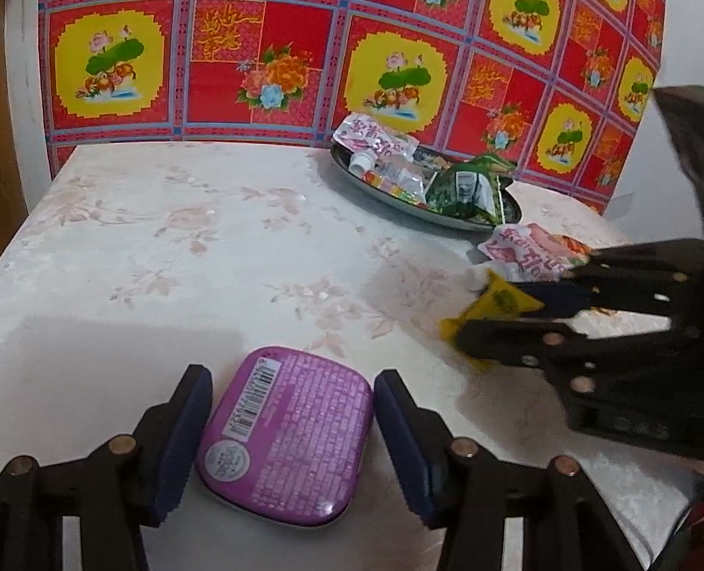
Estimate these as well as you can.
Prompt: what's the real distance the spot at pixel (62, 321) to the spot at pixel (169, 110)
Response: I'd say 262 millimeters.

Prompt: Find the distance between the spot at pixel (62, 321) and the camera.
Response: 120 millimeters, roughly.

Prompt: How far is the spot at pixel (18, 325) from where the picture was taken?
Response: 109 millimeters from the camera.

